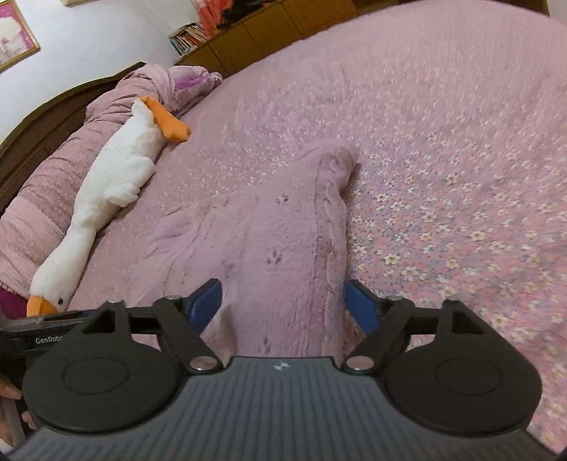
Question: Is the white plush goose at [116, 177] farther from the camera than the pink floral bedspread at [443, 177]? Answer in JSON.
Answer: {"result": true}

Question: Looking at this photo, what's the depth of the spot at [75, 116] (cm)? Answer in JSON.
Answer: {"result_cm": 114.5}

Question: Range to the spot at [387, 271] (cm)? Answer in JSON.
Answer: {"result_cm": 18.0}

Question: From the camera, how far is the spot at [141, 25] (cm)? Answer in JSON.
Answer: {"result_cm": 177.5}

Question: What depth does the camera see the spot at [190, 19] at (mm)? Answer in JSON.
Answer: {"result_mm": 2079}

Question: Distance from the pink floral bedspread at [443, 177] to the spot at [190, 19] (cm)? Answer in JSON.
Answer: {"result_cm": 304.8}

